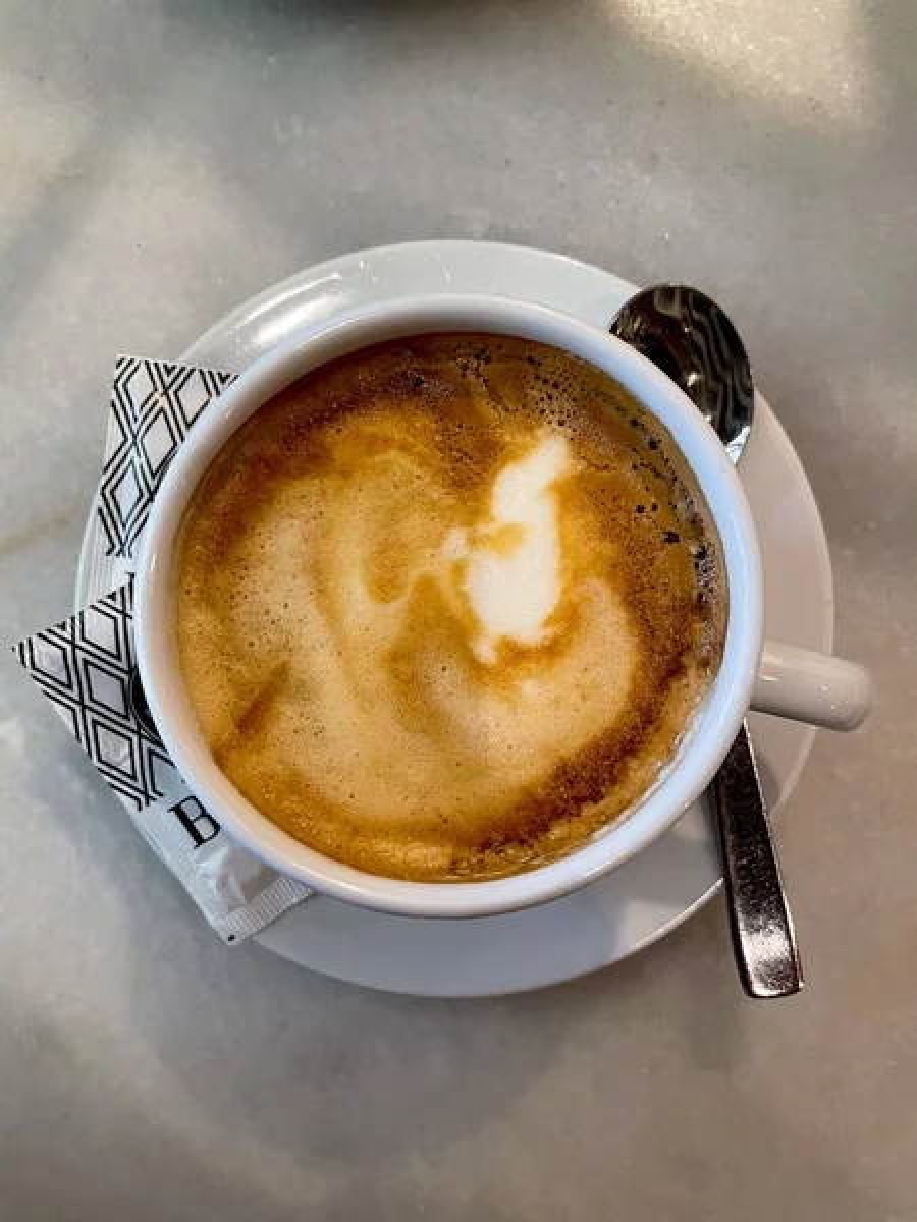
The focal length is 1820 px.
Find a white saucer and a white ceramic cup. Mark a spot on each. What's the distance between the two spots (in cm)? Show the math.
White saucer: pixel (689, 842), depth ≈ 34.4 cm
White ceramic cup: pixel (697, 746), depth ≈ 30.2 cm
Gap across the image ≈ 2.2 cm
Depth gap = 34.4 − 30.2 = 4.2 cm
Total distance = √(gap across the image² + depth gap²) = √(2.2² + 4.2²) = 4.7 cm
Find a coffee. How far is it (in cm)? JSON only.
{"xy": [447, 607], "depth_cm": 31.4}
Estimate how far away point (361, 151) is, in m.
0.387
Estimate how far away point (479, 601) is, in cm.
31.4
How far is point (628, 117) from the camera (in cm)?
38.9
